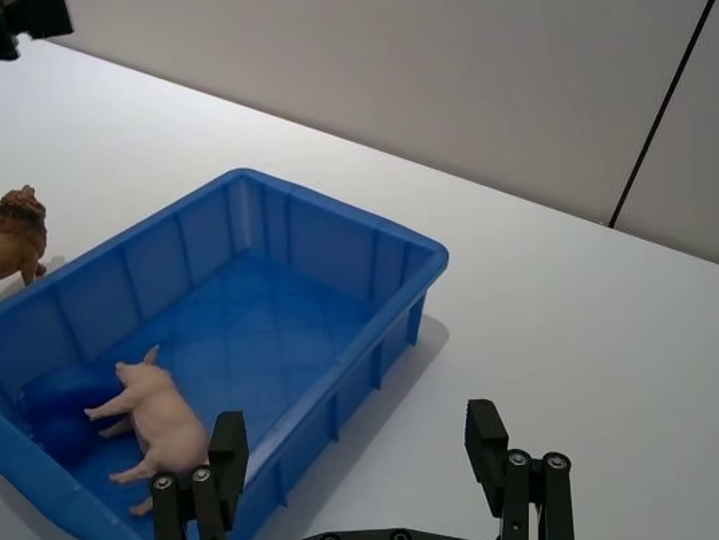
Question: What is the distance between the camera and the spot at pixel (228, 229)? Report lengths in inches.
Answer: 15.8 inches

Question: In the actual world, the spot at pixel (301, 513) is how far from the spot at pixel (228, 229)? Report lengths in inches.
Answer: 8.6 inches

Question: Is the spot at pixel (579, 6) set back farther from the camera than the spot at pixel (301, 513)? (Y/N)
Answer: Y

Question: Compare the spot at pixel (309, 421) with the spot at pixel (12, 383): which one is closer to the camera?
Answer: the spot at pixel (309, 421)

Question: Work out how far the spot at pixel (714, 298) is from the camera's viewpoint. Report lengths in inches.
Answer: 16.7 inches

Question: Find the distance between the spot at pixel (220, 430) and the camera. Report lengths in inches.
Answer: 6.2 inches

Question: In three-dimensional space, how far apart are the spot at pixel (579, 6) and the spot at pixel (309, 421)? Report lengths in inches.
Answer: 15.4 inches

